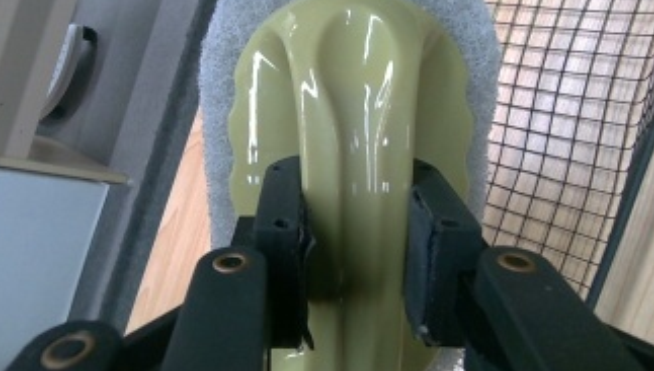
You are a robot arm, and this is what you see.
In camera coordinates, point (156, 43) has a depth of 56.8 inches.
Looking through the camera, point (310, 80) is about 3.3 inches away.
In this image, the depth of point (470, 319) is roughly 3.0 inches.
When point (424, 167) and point (620, 1) are compared by camera distance, the farther is point (620, 1).
A straight line from point (424, 167) to point (156, 43) would be 60.9 inches long.
The camera is separated from point (618, 130) by 9.9 inches.
